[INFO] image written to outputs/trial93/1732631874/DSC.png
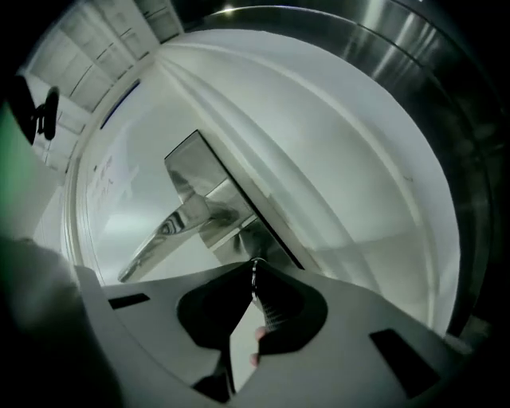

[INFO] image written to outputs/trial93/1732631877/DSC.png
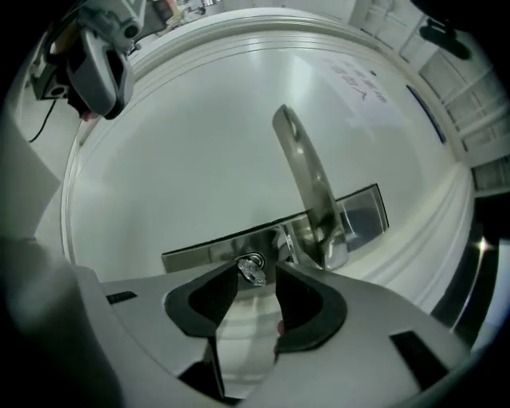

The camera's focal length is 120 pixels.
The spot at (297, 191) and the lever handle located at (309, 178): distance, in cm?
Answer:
6.7 cm
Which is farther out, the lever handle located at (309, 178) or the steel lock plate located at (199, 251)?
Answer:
the steel lock plate
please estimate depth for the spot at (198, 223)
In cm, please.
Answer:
15.1 cm
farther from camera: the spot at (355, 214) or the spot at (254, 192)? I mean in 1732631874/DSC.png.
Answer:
the spot at (254, 192)
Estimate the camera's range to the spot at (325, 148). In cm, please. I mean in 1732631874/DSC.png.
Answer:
9.0 cm
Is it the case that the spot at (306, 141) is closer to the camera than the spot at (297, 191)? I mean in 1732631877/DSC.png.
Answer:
yes
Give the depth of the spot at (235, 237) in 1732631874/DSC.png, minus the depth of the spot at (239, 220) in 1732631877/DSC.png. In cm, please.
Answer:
-2.3 cm
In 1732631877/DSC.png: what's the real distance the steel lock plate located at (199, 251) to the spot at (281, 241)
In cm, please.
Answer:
10.6 cm
